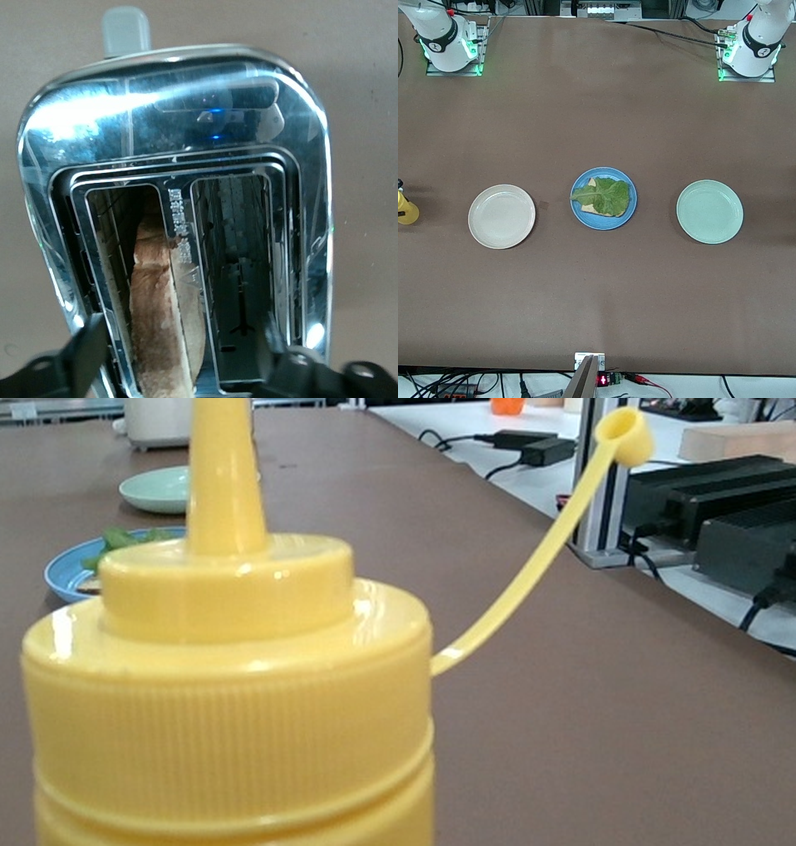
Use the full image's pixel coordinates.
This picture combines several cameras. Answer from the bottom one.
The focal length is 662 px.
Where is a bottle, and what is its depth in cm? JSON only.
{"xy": [232, 783], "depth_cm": 7.4}
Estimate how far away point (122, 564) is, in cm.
8.3
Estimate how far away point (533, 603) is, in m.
0.585
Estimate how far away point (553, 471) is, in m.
1.057
